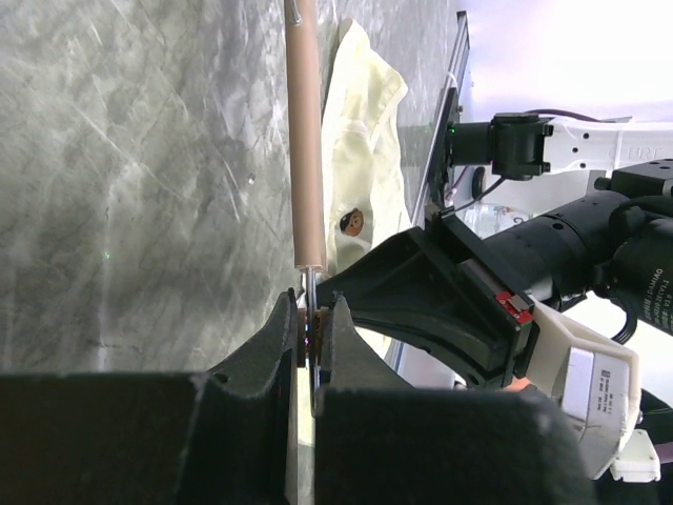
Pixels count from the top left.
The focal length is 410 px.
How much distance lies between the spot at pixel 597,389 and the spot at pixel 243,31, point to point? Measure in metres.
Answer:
Around 0.228 m
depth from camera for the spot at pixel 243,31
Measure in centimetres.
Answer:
Around 19.9 cm
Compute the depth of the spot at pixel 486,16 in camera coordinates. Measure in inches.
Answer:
Around 28.6 in
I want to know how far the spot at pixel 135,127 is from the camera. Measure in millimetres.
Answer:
Around 148 mm
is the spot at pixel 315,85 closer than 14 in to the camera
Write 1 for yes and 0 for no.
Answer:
1
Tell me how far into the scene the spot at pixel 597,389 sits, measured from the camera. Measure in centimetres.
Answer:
Around 17.0 cm
